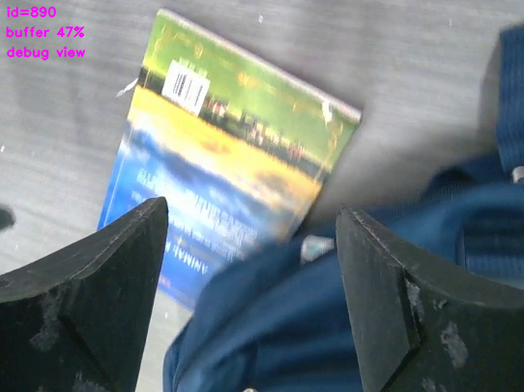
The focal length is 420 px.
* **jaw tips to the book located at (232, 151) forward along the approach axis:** 10 centimetres
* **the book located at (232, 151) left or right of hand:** left
